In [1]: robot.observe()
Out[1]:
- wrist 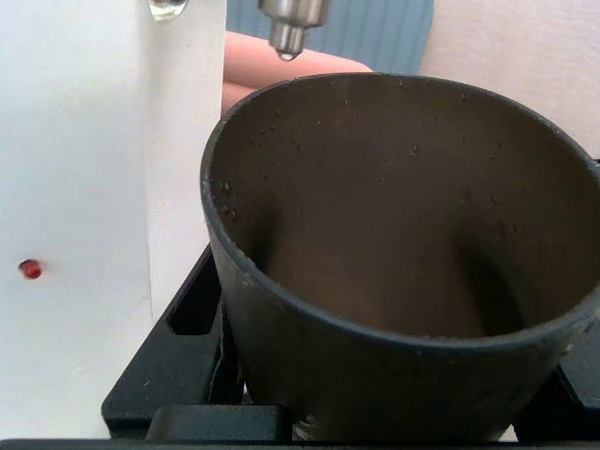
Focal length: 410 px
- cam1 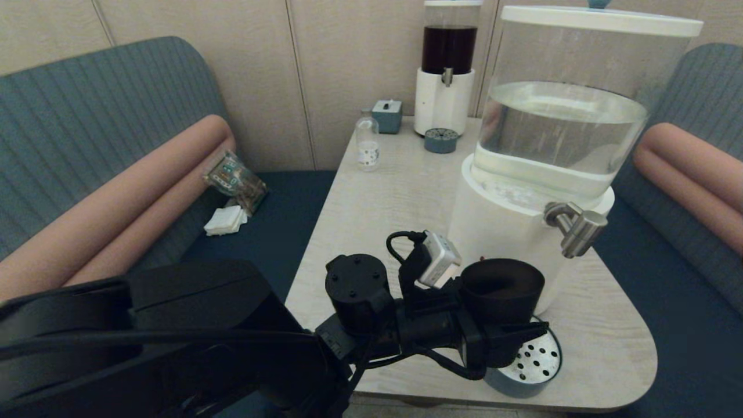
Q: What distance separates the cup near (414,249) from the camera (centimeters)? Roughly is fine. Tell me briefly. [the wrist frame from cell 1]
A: Around 13 centimeters.
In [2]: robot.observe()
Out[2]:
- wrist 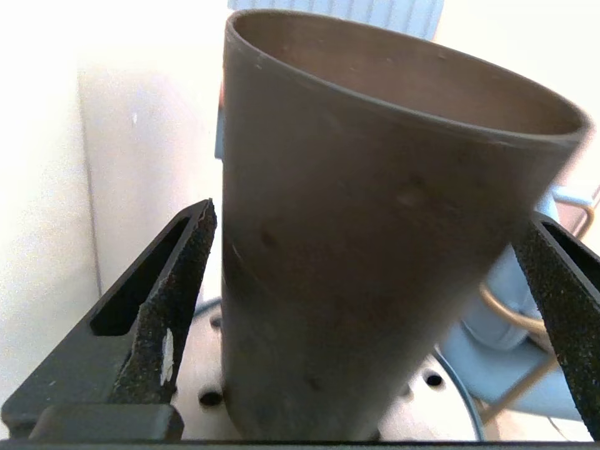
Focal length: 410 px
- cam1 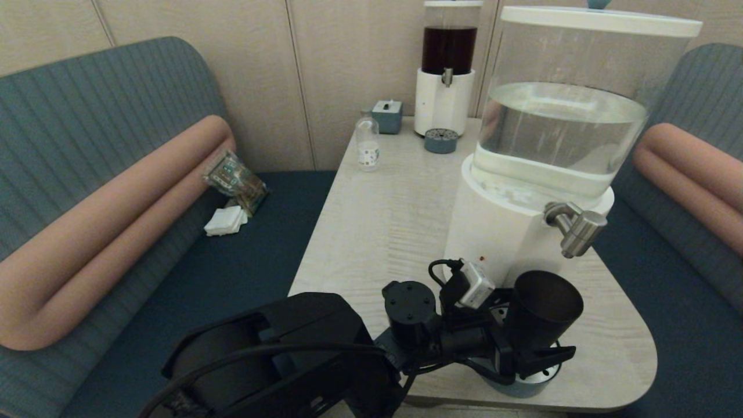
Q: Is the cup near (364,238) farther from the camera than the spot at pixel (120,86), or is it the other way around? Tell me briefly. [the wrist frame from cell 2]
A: The spot at pixel (120,86) is the more distant one.
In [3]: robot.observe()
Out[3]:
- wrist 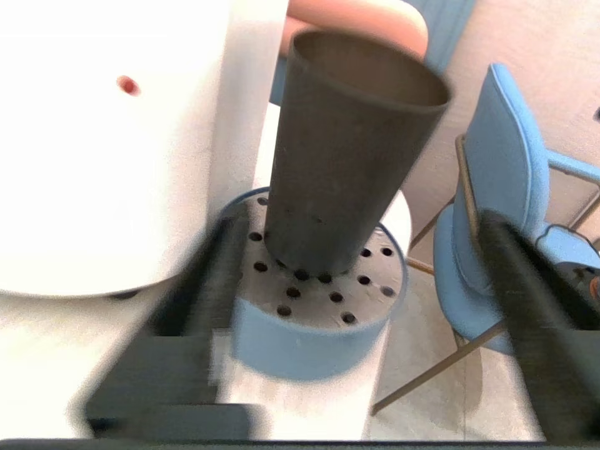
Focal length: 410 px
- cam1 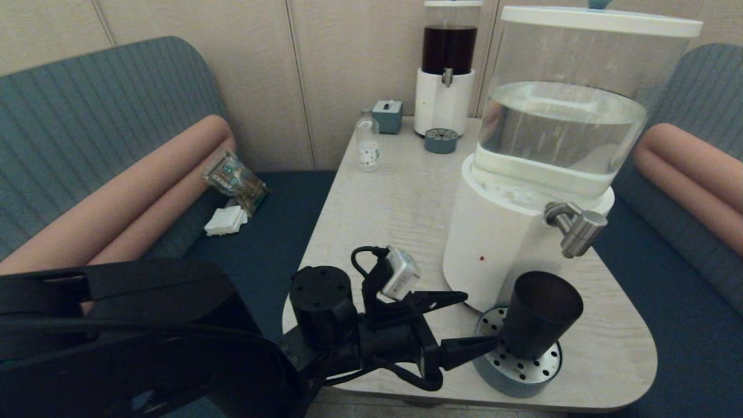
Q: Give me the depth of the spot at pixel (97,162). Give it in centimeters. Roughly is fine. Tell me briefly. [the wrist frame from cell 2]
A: Roughly 12 centimeters from the viewpoint.
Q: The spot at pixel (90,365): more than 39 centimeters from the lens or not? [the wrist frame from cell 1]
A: No.
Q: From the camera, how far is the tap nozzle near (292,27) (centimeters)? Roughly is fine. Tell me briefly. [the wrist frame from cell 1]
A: About 17 centimeters from the camera.
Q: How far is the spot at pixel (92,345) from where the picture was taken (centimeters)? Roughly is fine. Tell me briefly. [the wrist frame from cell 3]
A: About 24 centimeters from the camera.
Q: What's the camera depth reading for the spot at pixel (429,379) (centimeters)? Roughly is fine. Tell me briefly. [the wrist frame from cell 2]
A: I'd say 18 centimeters.
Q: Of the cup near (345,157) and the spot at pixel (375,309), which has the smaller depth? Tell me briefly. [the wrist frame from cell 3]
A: I'd say the cup near (345,157).
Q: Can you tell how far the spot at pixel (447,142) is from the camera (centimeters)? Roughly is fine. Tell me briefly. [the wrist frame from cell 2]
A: Maybe 7 centimeters.
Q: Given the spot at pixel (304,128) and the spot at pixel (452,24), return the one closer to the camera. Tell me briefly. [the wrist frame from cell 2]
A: Should be the spot at pixel (304,128).
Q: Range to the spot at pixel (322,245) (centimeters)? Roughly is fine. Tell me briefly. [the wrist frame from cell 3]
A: I'd say 23 centimeters.
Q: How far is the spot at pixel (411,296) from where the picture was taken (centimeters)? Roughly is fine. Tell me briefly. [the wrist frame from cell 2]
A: 9 centimeters, roughly.
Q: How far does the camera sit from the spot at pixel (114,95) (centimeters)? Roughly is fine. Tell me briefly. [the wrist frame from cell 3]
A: Maybe 18 centimeters.
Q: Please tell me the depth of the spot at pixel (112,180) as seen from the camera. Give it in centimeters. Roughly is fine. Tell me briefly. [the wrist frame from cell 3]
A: 21 centimeters from the camera.
